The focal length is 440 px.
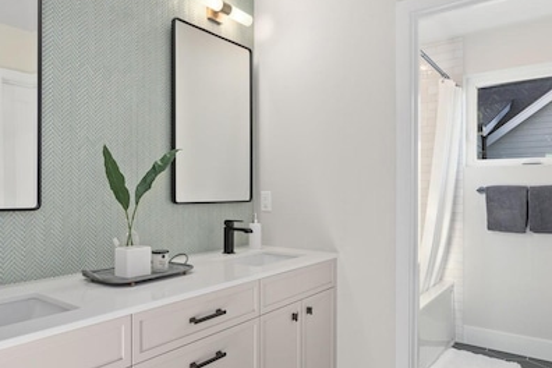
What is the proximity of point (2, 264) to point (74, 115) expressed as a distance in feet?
2.12

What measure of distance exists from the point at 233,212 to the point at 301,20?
1.17 metres

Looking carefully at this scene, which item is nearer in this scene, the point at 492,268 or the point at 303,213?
the point at 303,213

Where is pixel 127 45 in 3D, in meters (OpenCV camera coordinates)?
(-0.68, -0.63, 1.99)

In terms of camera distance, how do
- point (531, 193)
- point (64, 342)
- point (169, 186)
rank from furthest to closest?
point (531, 193)
point (169, 186)
point (64, 342)

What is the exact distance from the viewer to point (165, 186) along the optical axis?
2173 millimetres

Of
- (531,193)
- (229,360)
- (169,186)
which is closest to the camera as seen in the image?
(229,360)

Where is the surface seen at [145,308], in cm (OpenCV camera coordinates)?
(-40, 38, 130)

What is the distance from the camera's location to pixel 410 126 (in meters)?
2.21

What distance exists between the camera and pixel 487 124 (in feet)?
11.9

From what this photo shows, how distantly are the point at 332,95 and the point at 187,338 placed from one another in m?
1.54

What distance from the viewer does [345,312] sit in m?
2.38

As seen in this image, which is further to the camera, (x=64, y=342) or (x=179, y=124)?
(x=179, y=124)

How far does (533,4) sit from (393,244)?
81.0 inches

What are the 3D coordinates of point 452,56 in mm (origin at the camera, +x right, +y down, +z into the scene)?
(1398, -1013, 3730)

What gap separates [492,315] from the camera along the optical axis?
3482 millimetres

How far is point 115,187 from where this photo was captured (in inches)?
62.4

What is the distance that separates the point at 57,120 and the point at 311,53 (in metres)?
1.44

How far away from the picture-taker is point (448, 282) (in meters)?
3.58

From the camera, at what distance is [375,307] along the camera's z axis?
228 cm

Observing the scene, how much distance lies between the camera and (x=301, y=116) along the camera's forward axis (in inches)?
101

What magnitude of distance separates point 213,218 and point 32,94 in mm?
1160
